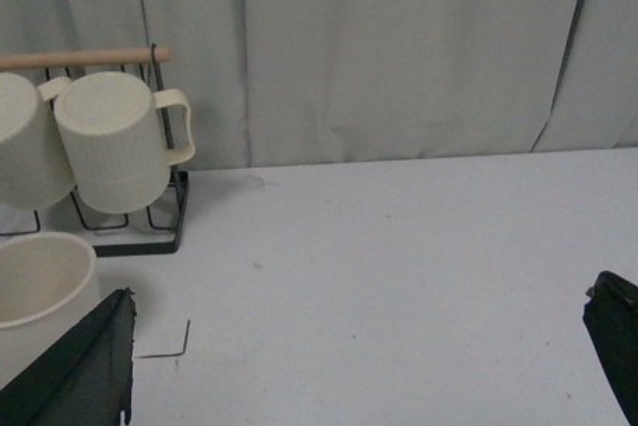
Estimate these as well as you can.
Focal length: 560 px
The approach depth from the fingertips to the cup @ (28, 289) is about 24.0cm.
To center on the cup @ (28, 289), the arm must translate left.
I need to move sideways to line up with the small white mug @ (105, 112), and the move is 15.5cm to the left.
For the fingertips to be even with the small white mug @ (105, 112), the arm must advance 31.8cm.
